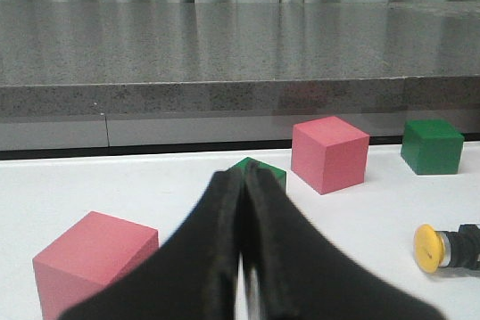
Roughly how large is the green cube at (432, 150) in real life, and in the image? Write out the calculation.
Physical size ~ 6.5 cm
Edge pixels: (432, 119), (432, 174)
Size in pixels = 174 - 119 = 55 px
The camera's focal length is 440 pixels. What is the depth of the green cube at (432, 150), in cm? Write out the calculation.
Depth = focal length * physical size / size in pixels = 440 * 6.5 / 55 = 52.0 cm
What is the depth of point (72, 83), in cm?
50.8
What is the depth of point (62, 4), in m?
1.026
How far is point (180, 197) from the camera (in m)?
0.464
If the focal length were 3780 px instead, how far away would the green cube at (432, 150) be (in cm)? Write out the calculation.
Depth = focal length * physical size / size in pixels = 3780 * 6.5 / 55 = 446.7 cm
